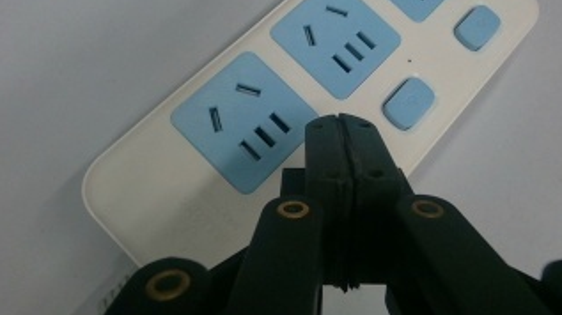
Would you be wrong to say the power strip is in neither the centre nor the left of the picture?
No.
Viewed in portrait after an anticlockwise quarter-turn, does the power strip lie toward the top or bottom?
Top.
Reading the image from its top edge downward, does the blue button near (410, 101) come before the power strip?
No.
